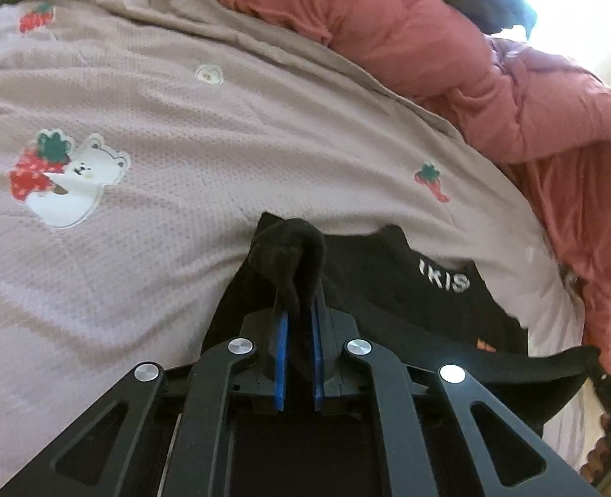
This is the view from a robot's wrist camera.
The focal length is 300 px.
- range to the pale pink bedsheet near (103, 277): 15.4 cm.
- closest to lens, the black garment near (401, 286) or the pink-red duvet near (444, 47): The black garment.
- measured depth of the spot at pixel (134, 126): 19.8 cm.
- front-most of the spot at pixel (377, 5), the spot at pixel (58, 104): The spot at pixel (58, 104).
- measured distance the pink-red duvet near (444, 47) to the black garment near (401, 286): 35.5 cm.
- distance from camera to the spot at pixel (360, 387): 7.1 cm.
